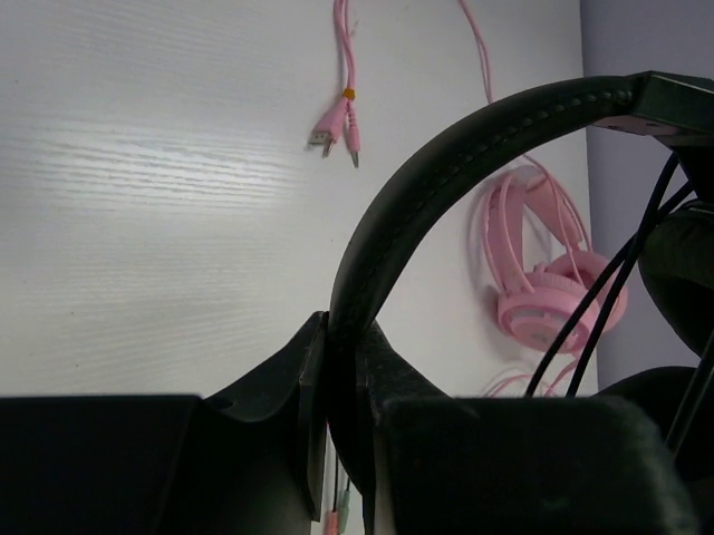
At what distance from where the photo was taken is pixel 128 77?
264mm

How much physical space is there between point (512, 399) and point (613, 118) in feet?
0.327

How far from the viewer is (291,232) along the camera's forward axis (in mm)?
335

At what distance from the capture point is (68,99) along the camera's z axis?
244 mm

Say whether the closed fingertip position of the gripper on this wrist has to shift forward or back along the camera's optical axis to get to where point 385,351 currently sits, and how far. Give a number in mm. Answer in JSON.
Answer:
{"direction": "back", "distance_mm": 44}

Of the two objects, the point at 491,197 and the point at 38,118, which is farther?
the point at 491,197

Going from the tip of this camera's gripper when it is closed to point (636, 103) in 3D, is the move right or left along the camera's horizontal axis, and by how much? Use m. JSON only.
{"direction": "right", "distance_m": 0.072}

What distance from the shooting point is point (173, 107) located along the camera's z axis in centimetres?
28.1

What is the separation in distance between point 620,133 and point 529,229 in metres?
0.248

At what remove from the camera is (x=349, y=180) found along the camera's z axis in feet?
1.216

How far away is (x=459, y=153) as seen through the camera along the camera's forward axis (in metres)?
0.102

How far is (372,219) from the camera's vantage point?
0.357ft

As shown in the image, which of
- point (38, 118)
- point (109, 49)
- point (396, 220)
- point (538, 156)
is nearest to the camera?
point (396, 220)

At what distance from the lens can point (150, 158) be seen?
27.1cm

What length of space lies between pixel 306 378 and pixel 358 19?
1.248 ft

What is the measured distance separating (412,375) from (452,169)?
0.048 metres

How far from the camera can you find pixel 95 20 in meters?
0.253

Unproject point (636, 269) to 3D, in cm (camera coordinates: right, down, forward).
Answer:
(40.7, -0.7, 63.8)

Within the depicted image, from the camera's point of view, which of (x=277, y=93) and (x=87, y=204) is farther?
(x=277, y=93)

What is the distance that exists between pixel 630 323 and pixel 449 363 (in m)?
0.374

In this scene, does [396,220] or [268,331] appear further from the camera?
[268,331]

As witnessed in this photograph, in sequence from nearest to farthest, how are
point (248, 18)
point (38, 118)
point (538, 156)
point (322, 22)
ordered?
1. point (38, 118)
2. point (248, 18)
3. point (322, 22)
4. point (538, 156)

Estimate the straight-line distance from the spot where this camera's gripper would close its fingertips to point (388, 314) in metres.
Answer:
0.250

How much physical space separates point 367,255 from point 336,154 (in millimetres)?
274

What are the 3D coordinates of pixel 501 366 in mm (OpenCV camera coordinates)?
(164, 108, 507)

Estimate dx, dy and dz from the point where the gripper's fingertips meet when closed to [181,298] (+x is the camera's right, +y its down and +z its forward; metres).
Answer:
(-0.110, 0.000, 0.132)

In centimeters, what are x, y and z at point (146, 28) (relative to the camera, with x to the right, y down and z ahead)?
(-13.4, -15.4, 27.1)
